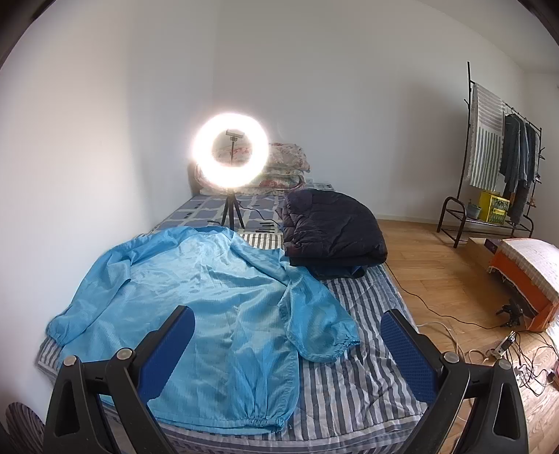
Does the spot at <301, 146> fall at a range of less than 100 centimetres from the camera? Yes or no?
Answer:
No.
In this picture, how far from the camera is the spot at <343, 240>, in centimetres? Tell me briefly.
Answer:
Along the camera's viewing axis, the spot at <343, 240> is 61.6 centimetres out.
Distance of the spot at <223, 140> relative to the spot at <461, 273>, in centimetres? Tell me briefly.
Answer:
A string stretched from the spot at <461, 273> to the spot at <223, 140> would measure 167.8 centimetres.
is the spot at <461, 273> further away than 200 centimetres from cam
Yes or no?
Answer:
No.
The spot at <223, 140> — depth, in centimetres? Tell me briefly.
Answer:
From the viewpoint of this photo, the spot at <223, 140> is 83.7 centimetres away.
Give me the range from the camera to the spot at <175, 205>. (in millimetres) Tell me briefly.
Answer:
In camera coordinates, the spot at <175, 205> has a depth of 1288 millimetres.
